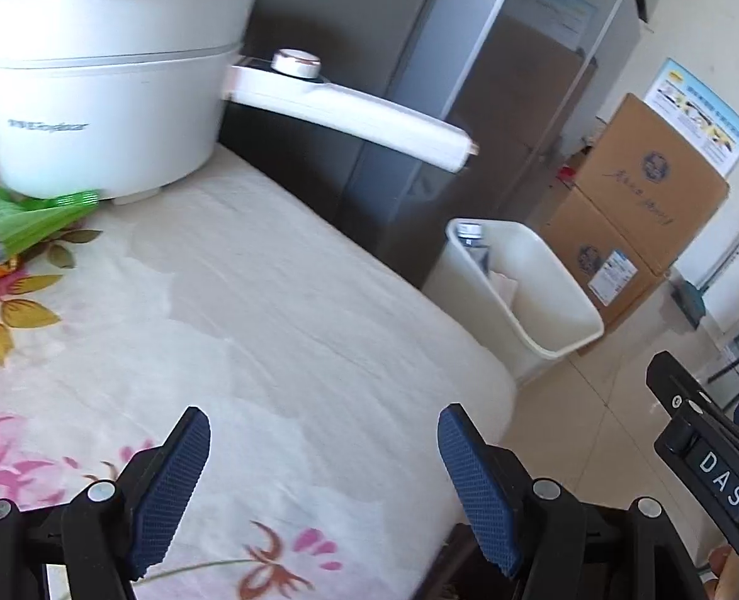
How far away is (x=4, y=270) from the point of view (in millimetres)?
159

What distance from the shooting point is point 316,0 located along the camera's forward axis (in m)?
0.36

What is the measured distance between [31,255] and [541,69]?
0.58 meters

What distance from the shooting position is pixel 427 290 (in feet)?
1.80

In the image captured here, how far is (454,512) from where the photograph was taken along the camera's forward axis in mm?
192

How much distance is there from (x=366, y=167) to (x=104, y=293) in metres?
0.32

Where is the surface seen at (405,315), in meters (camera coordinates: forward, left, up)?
(0.280, -0.026, -0.011)

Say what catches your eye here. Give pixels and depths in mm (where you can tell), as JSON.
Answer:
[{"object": "floral tablecloth", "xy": [231, 301], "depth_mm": 230}, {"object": "white pot", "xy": [106, 87], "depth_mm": 168}, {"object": "green wrapper", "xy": [2, 219]}]

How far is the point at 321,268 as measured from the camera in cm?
28.1

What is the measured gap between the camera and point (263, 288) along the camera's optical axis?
0.809ft

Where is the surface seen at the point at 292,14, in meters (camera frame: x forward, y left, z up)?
(0.395, 0.086, 0.372)

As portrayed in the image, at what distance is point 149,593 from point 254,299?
0.18 metres

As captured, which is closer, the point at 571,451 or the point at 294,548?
the point at 294,548

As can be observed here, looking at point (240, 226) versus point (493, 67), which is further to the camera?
point (493, 67)

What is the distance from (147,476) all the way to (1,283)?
208mm

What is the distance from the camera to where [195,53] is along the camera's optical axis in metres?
0.20

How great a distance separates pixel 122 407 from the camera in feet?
0.52

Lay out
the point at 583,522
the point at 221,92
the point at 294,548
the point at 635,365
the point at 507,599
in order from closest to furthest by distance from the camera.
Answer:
the point at 583,522 < the point at 294,548 < the point at 221,92 < the point at 507,599 < the point at 635,365
